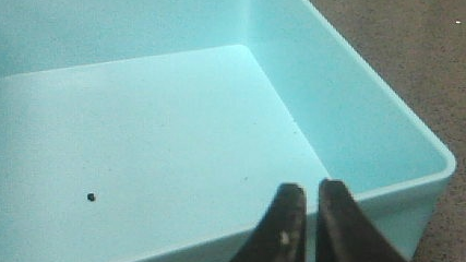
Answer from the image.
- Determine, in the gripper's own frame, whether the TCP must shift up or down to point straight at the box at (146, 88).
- down
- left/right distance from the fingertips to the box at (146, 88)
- left 133 mm
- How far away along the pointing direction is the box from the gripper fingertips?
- approx. 330 mm
